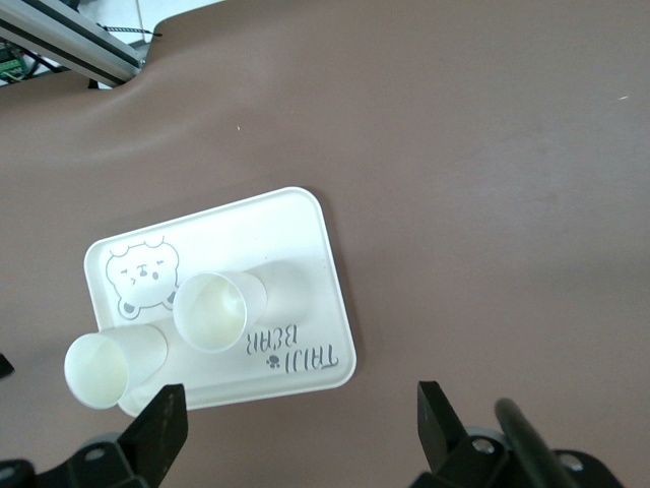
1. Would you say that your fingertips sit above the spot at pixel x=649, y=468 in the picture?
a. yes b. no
a.
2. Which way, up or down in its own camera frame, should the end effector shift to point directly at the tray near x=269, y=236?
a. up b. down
a.
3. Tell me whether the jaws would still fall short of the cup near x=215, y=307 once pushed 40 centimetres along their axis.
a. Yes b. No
b.
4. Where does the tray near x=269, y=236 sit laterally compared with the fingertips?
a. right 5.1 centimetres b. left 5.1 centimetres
b.
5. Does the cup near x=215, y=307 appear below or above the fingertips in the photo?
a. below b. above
b.
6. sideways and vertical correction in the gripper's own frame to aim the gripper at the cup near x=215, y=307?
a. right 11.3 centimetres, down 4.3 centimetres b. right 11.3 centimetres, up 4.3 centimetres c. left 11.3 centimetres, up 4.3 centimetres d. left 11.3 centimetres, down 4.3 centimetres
d.
